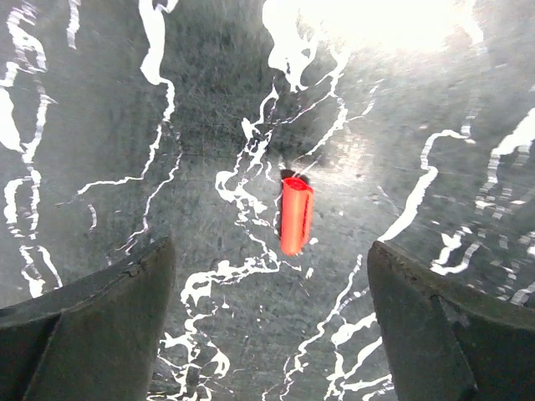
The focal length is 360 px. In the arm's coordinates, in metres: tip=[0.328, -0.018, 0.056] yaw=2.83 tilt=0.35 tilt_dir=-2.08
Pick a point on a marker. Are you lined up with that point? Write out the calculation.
Marker: pixel (296, 213)
Going straight down, the gripper lands at: (265, 196)
Offset right in the picture ≈ 0.014 m
Offset up in the picture ≈ -0.006 m
Picture right, in the arm's axes = (cos(yaw), sin(yaw)) = (cos(2.83), sin(2.83)) = (-0.952, 0.307)
Picture up, in the arm's axes = (-sin(yaw), cos(yaw)) = (-0.307, -0.952)
Move = offset right * picture right + offset up * picture up = 0.014 * (-0.952, 0.307) + (-0.006) * (-0.307, -0.952) = (-0.011, 0.010) m
New position = tip + move = (0.328, -0.018) + (-0.011, 0.010) = (0.317, -0.008) m
Length of the move = sqrt((-0.011)^2 + 0.010^2) = 0.015 m
Lined up (within 0.02 m)? 0.015 < 0.02, so yes
